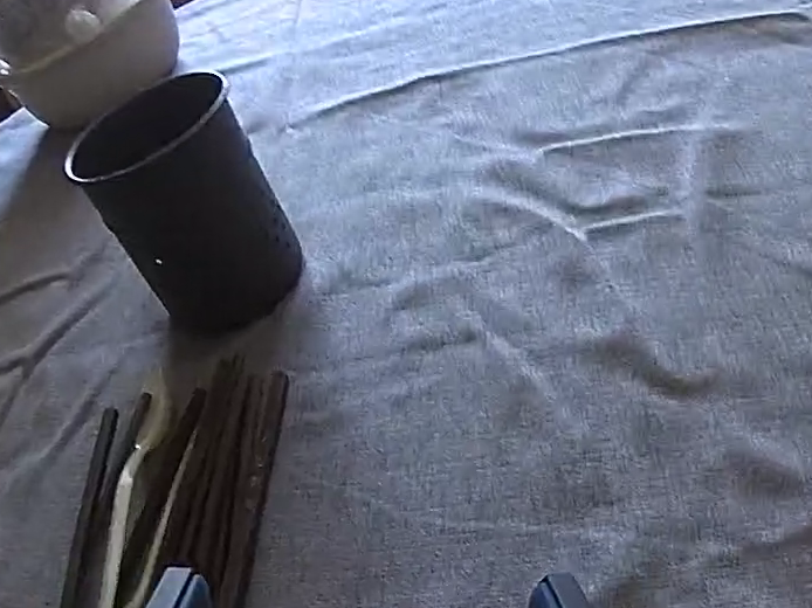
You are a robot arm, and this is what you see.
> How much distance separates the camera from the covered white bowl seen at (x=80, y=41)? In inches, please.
19.3 in
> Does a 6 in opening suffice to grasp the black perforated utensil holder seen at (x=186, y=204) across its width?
yes
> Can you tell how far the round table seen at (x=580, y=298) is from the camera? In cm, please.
28.8 cm
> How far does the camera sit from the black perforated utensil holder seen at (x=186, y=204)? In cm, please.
28.6 cm
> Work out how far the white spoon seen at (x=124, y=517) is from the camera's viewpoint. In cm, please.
27.5 cm
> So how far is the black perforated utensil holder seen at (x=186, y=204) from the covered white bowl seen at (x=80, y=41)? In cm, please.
32.3 cm
